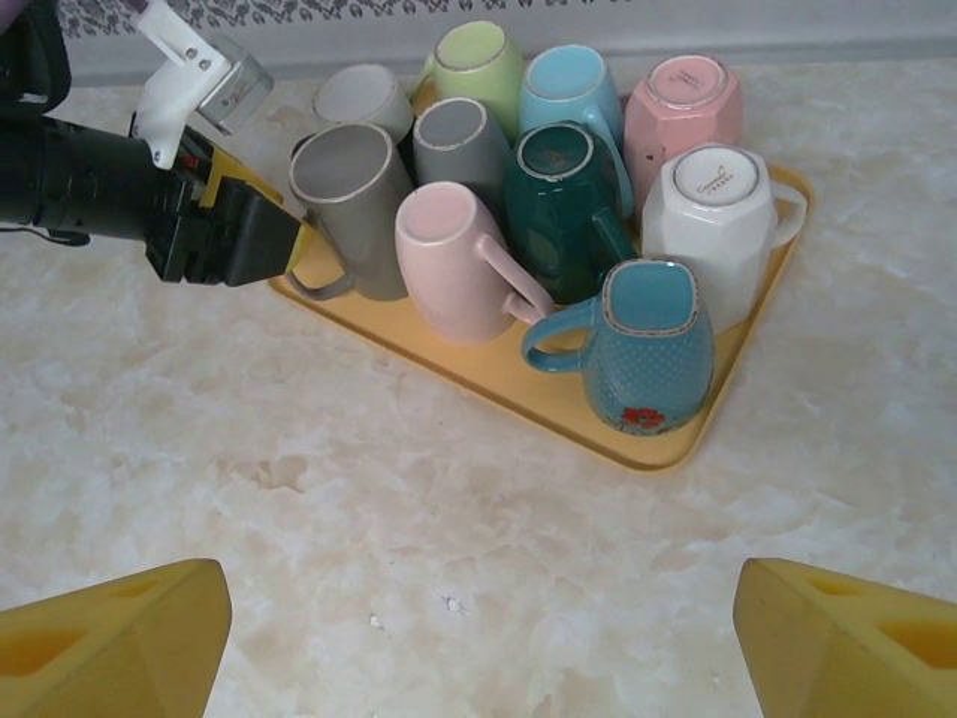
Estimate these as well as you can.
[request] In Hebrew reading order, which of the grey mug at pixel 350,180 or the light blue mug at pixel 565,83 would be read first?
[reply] the light blue mug
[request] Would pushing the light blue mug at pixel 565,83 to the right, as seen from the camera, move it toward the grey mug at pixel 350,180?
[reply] no
